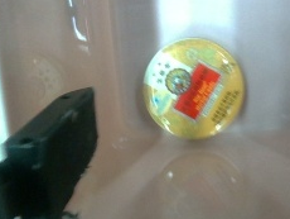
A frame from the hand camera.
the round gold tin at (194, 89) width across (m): 0.070
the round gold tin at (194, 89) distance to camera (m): 0.189
